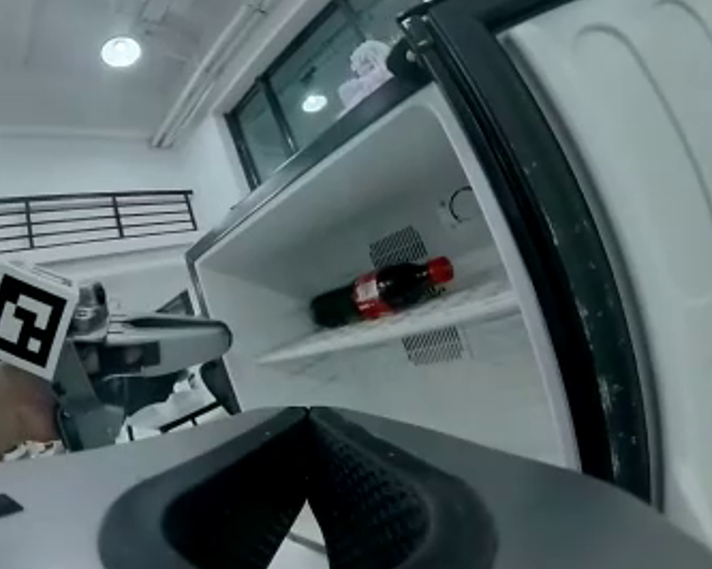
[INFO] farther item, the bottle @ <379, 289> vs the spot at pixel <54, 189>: the spot at pixel <54, 189>
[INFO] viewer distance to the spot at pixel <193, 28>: 3.3 meters
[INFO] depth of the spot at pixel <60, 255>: 3.1 meters
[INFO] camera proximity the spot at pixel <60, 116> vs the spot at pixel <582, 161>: the spot at pixel <582, 161>
